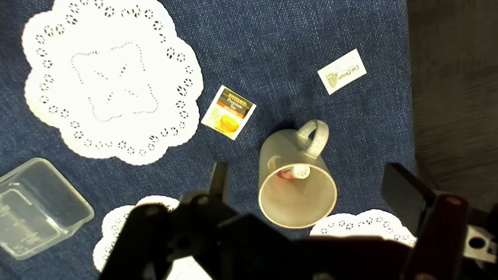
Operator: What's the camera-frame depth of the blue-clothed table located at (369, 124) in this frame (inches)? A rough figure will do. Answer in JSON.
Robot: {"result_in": 17}
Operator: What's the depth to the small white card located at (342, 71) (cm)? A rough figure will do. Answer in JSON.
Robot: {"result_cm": 39}
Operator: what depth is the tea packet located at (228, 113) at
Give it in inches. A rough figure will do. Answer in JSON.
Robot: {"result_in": 16}
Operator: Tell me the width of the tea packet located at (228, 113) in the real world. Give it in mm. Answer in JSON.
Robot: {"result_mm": 57}
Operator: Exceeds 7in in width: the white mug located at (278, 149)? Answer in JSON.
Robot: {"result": false}
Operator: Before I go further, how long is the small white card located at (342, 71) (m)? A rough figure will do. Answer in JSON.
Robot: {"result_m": 0.06}
